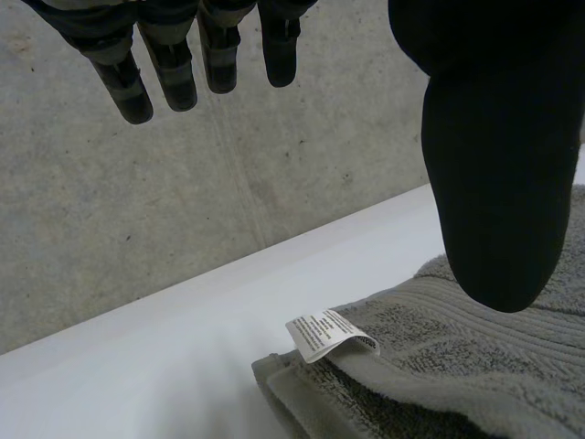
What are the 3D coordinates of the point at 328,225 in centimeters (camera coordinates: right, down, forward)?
(6.9, 0.6, 70.1)

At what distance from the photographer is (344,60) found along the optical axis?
71.8 centimetres

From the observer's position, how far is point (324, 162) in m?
0.710

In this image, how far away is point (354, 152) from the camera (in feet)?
2.419

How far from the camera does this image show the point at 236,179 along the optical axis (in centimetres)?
64.2

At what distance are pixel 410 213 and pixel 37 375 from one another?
23.10 inches

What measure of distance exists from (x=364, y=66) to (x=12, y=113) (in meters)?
0.616

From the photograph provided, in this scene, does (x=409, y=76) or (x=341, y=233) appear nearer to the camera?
(x=341, y=233)

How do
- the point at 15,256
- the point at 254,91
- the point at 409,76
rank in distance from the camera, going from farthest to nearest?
the point at 409,76 > the point at 254,91 > the point at 15,256

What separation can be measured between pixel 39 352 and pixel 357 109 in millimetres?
675

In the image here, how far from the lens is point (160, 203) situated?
593 mm

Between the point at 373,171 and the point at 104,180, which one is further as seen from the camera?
the point at 373,171

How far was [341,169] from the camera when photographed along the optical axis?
0.727 metres

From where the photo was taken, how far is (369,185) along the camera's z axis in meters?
0.756

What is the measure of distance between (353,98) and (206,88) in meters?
0.297

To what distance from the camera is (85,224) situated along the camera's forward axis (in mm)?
551

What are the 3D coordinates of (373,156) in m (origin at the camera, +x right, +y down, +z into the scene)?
(0.168, -0.139, 0.756)
